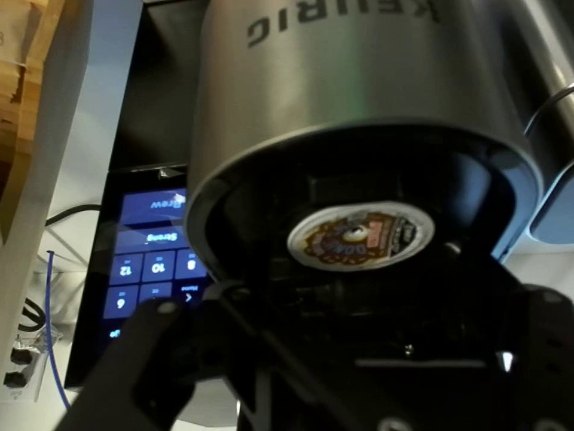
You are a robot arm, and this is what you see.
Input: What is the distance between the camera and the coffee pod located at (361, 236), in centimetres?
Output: Close to 16.0 cm.
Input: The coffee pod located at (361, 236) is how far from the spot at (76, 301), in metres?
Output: It's about 0.832 m.
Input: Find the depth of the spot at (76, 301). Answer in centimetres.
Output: Approximately 85.0 cm.
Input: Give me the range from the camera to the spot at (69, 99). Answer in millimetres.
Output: Roughly 345 mm.
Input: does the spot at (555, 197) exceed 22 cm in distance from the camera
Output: yes
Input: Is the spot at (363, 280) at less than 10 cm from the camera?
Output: no
